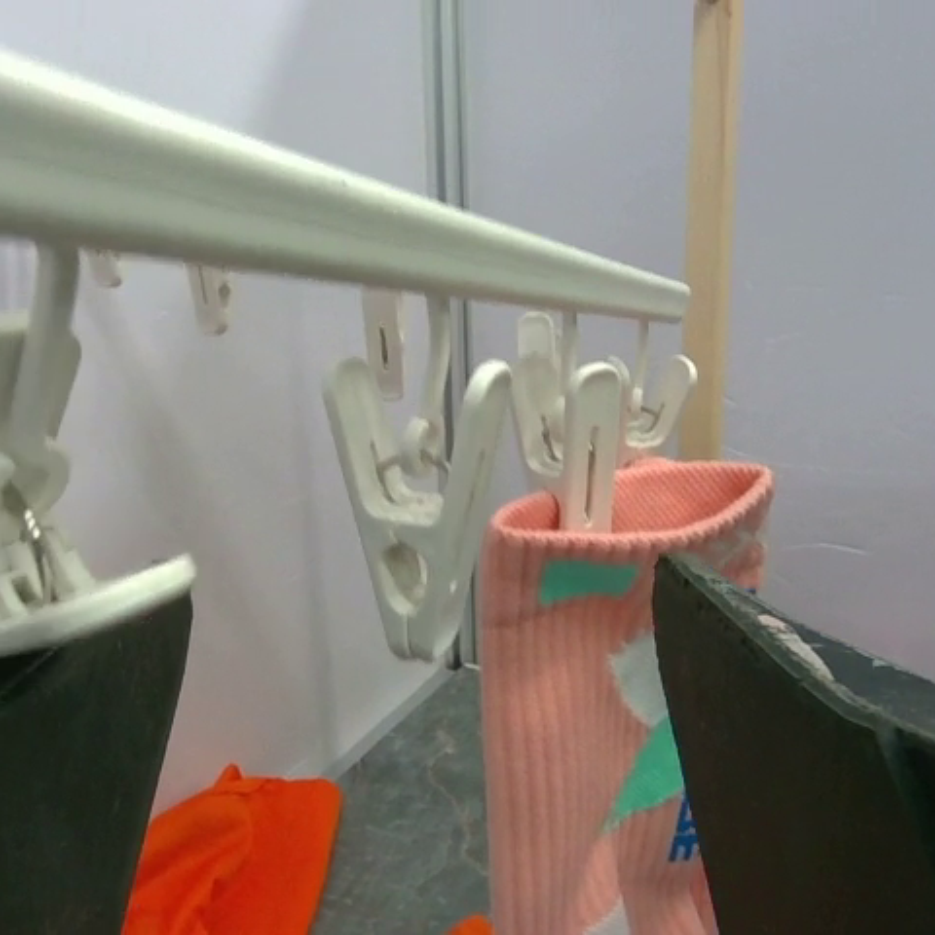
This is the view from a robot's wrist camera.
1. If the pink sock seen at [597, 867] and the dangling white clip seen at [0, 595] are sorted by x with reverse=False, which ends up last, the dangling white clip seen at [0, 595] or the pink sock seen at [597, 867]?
the pink sock
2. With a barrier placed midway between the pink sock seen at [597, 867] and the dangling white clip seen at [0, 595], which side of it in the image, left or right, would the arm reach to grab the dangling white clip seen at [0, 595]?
left
